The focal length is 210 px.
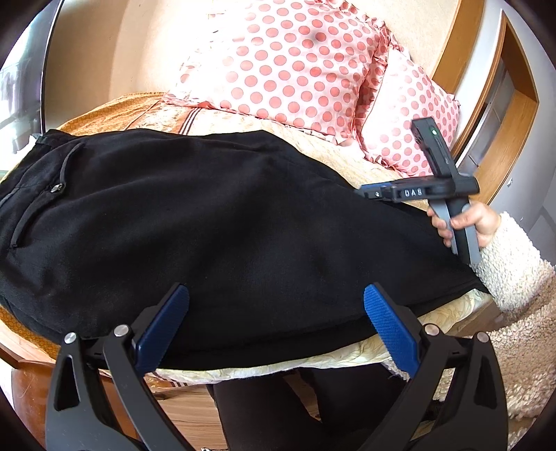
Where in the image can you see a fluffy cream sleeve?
(514, 274)

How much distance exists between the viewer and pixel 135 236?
0.11 metres

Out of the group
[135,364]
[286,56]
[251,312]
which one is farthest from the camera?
[286,56]

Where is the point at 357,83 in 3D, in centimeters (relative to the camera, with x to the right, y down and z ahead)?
(21.4, -38.5, 44.8)

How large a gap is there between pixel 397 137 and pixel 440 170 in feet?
1.30

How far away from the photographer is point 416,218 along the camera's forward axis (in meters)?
0.28

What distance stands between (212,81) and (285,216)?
40.9 centimetres

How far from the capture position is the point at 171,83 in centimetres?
46.4

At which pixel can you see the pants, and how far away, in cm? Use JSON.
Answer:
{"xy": [194, 221], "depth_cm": 14.4}

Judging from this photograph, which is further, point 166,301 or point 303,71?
point 303,71

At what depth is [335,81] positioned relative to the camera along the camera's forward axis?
1.407 feet

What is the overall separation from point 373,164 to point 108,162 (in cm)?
56.3

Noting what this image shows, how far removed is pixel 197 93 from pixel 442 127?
743 millimetres

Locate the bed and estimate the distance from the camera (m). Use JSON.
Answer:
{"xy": [348, 354], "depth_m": 0.132}

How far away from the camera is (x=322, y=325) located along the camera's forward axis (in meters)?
0.12

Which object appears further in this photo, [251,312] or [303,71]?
[303,71]

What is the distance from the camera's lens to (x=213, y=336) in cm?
9.8

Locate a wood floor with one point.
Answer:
(187, 419)

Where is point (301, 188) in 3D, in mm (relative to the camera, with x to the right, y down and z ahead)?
(26, -42, 228)

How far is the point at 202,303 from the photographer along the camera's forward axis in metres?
0.11

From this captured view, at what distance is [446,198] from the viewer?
218mm
